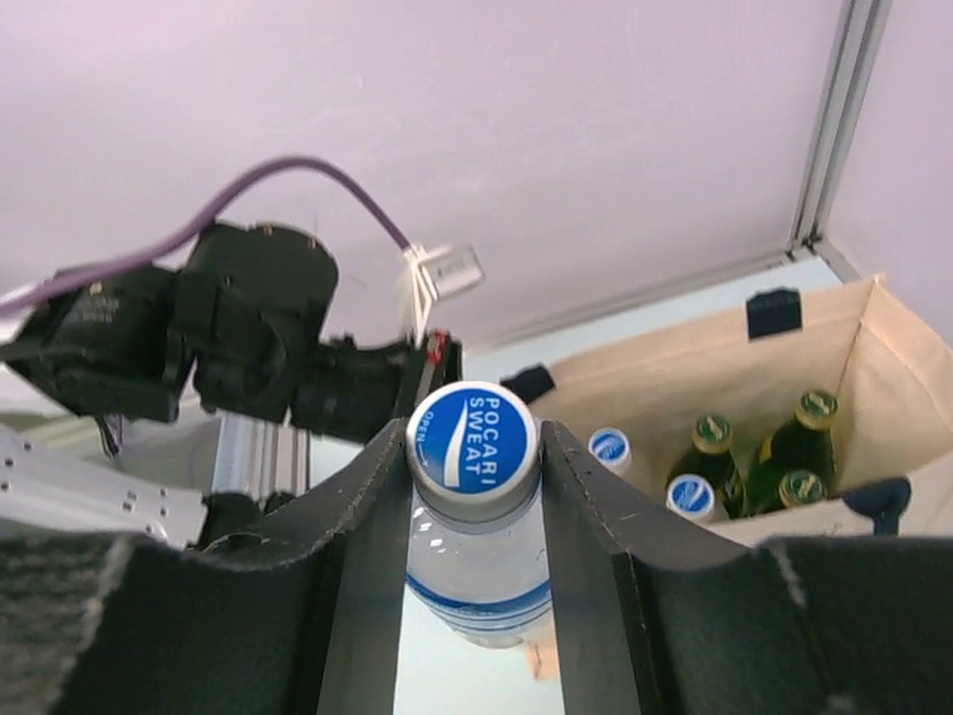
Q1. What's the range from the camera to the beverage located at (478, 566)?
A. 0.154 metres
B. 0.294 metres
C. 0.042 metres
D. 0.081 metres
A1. A

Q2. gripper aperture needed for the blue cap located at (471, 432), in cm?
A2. 2.8 centimetres

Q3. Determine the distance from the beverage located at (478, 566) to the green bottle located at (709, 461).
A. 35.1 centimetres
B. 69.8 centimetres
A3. A

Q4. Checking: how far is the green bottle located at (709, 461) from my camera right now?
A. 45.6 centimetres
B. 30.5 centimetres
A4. A

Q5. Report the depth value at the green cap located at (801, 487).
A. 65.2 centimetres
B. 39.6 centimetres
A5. B

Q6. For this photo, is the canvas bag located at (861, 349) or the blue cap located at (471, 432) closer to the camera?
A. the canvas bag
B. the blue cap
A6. B

